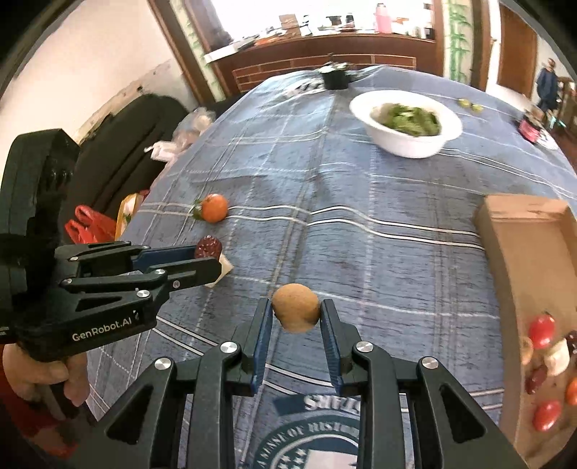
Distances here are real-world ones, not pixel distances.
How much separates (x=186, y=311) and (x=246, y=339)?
158 millimetres

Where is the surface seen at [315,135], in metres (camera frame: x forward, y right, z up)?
(0.305, 0.033, 0.170)

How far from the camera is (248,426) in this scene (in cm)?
13.8

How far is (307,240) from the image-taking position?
8.54 inches

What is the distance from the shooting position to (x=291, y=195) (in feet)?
0.83

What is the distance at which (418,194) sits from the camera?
21.8 cm

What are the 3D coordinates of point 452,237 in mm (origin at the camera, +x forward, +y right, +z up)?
(183, 160, 11)

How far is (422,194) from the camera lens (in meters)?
0.22

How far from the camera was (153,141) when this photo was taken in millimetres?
905

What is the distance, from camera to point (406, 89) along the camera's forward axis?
0.35 m

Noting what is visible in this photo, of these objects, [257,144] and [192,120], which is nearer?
[257,144]

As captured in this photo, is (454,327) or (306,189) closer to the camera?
(454,327)

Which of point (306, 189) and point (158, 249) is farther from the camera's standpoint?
point (306, 189)

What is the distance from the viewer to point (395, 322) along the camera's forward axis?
16.1 cm

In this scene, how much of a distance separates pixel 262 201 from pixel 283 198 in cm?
2.6

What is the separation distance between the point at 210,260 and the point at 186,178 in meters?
0.24

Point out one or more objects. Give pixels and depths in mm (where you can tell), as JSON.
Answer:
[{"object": "blue plaid tablecloth", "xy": [360, 252], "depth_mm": 196}, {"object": "cardboard box", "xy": [522, 252]}, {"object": "round brown fruit", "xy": [296, 312], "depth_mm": 113}]

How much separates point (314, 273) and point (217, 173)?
222 millimetres
